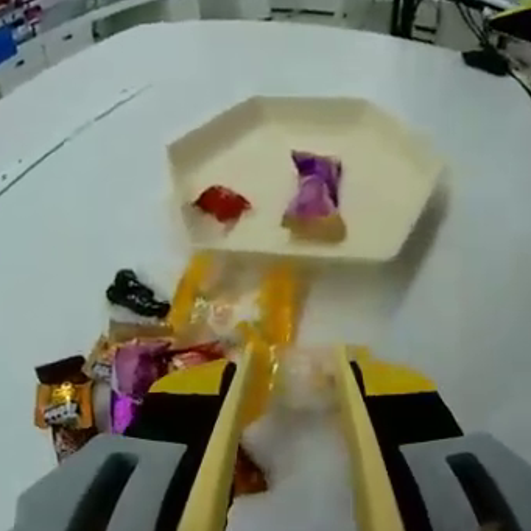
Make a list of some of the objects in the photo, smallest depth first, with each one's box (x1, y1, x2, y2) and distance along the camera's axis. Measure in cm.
- brown wrapped candy: [51, 425, 98, 462], 11.5 cm
- brown wrapped candy: [232, 445, 268, 498], 11.7 cm
- purple candy: [111, 391, 140, 434], 12.4 cm
- brown wrapped candy: [34, 355, 95, 430], 12.7 cm
- purple candy: [114, 339, 170, 399], 13.9 cm
- yellow candy wrapper: [167, 252, 304, 427], 16.9 cm
- black wrapped candy: [106, 269, 170, 319], 19.2 cm
- purple candy: [285, 151, 343, 218], 22.5 cm
- red candy: [193, 185, 251, 223], 22.9 cm
- beige octagonal tray: [168, 97, 444, 262], 26.9 cm

